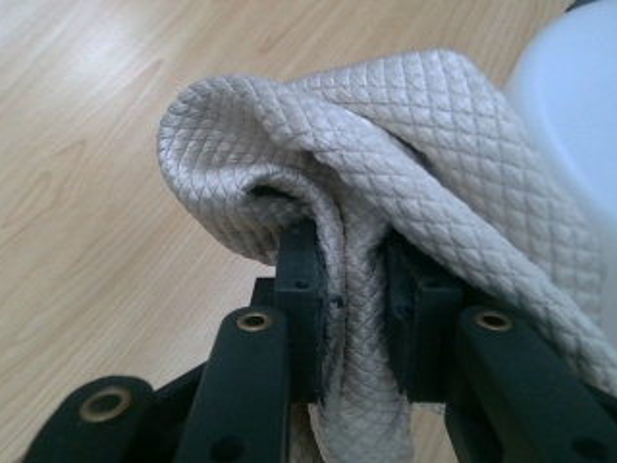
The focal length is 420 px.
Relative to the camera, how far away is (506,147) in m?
0.074

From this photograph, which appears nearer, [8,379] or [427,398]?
[427,398]

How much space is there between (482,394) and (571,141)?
0.052 metres

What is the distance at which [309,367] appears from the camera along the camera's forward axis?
0.252 ft

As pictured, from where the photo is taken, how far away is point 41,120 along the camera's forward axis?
0.239m

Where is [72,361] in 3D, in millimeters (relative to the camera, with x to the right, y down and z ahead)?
(-101, 56, 178)

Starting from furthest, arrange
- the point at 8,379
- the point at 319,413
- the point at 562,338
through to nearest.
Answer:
the point at 8,379 > the point at 319,413 > the point at 562,338

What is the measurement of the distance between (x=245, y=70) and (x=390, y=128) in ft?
0.652

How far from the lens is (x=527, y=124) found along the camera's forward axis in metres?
0.076

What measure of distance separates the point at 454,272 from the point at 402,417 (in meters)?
0.038

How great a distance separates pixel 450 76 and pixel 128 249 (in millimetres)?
172

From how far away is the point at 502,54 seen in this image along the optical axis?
0.264 meters

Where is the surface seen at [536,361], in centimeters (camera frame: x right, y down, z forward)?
(3.2, 1.8, 5.9)

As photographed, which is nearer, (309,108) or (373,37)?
(309,108)

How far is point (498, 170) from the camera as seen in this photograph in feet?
0.248

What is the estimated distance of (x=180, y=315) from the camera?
0.615ft

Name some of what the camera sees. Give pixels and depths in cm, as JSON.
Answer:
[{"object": "beige quilted cloth", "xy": [361, 164], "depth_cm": 7.6}]

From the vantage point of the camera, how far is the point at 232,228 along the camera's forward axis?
100 mm
